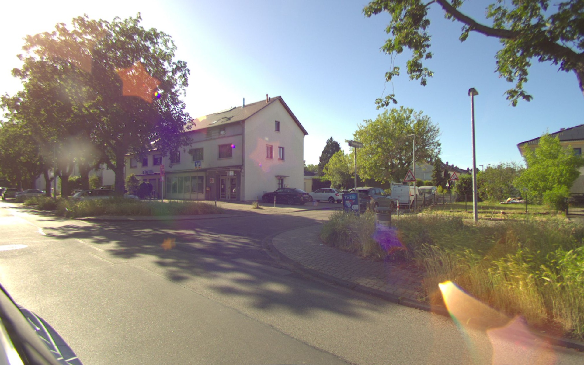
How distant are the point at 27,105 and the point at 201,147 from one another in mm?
15204

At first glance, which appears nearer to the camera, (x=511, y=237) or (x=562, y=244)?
(x=562, y=244)

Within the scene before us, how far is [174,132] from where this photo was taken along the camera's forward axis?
1798cm

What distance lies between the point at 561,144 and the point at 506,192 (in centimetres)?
586

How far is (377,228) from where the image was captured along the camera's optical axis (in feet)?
21.9

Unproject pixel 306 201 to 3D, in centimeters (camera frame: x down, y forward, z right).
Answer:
(166, 2612, 163)

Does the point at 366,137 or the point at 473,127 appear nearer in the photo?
the point at 473,127

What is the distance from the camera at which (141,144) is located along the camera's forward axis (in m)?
23.5

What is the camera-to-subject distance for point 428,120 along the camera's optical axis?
41.3 meters

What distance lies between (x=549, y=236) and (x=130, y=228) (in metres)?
12.2

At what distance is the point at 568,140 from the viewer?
2902cm

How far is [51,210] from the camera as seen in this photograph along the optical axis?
73.8 feet

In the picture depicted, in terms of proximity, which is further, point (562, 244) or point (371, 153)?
point (371, 153)

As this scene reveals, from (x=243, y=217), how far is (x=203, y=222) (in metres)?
2.55

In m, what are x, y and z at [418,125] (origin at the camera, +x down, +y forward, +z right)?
(-7.16, 40.24, 17.45)

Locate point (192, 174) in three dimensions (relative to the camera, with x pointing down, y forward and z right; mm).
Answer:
(-683, 32318, -10144)

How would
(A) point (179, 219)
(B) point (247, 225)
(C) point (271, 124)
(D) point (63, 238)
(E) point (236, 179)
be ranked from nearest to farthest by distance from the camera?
(D) point (63, 238)
(B) point (247, 225)
(A) point (179, 219)
(E) point (236, 179)
(C) point (271, 124)

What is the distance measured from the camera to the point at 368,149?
40455 millimetres

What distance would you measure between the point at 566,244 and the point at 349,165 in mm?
46094

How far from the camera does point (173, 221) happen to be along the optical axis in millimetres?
14405

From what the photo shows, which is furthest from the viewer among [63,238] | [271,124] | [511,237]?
[271,124]

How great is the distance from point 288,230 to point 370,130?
31.4m

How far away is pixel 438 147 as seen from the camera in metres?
42.9
